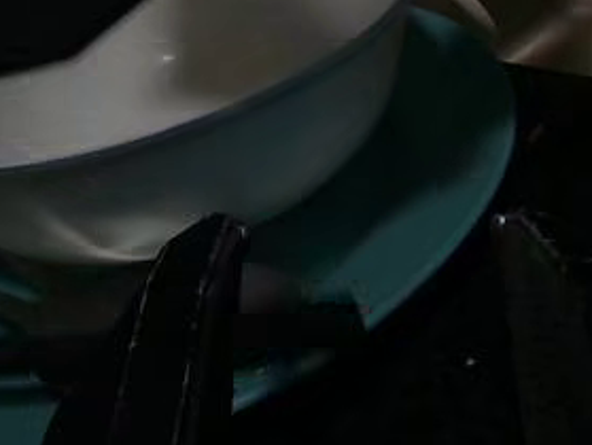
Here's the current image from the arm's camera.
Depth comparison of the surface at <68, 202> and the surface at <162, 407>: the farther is the surface at <68, 202>.
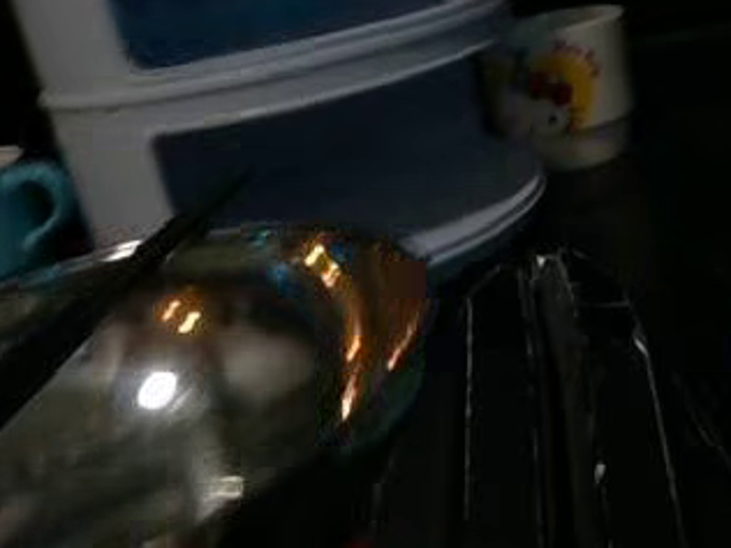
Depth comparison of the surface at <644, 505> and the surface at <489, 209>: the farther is the surface at <489, 209>.
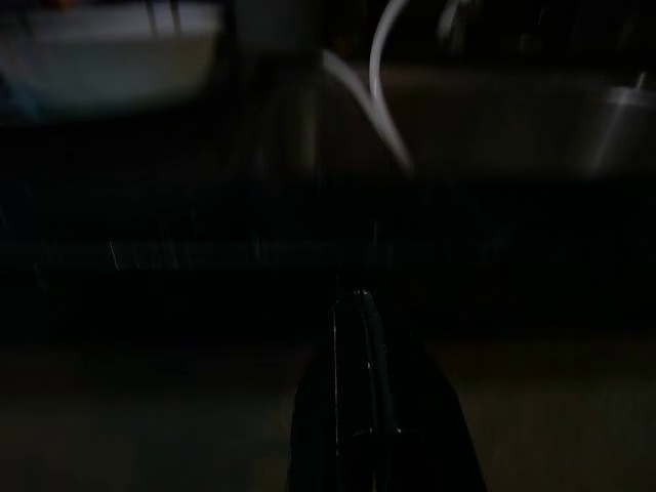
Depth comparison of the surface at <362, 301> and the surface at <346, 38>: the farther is the surface at <346, 38>.
